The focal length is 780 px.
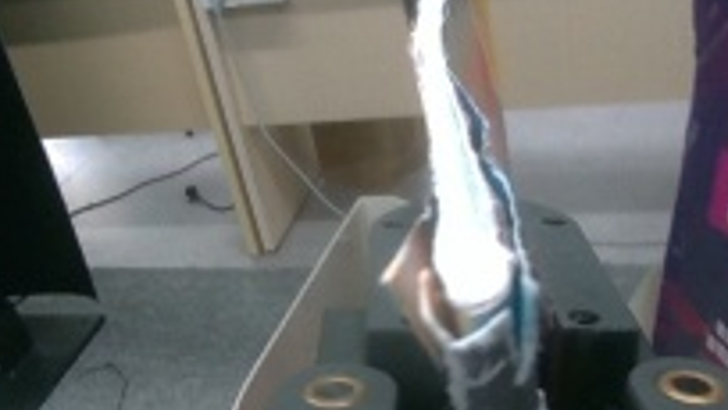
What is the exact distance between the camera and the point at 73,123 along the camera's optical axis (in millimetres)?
1757

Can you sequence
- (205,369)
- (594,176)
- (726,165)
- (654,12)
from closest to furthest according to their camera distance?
(726,165) → (654,12) → (205,369) → (594,176)

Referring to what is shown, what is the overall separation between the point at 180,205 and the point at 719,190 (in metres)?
1.993

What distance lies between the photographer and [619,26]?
4.517ft

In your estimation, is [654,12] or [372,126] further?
[372,126]

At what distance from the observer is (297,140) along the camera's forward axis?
74.39 inches

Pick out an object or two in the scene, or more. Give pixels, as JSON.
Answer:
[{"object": "thin book", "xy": [462, 144]}, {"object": "bookend", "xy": [330, 304]}]

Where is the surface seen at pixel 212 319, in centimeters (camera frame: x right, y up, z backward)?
(-31.5, -23.9, -163.4)

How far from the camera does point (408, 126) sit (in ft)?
6.220

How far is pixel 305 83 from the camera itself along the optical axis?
1.590 meters

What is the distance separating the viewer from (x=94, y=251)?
1.974 m

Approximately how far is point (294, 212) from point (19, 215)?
64.1cm

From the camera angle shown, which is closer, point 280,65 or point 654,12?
point 654,12

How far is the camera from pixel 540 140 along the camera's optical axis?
2106mm

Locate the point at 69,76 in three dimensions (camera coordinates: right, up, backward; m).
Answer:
(-0.628, 0.275, -1.689)

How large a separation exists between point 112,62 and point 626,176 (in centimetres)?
120.9

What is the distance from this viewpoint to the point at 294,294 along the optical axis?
65.47 inches

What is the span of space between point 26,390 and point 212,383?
369 mm
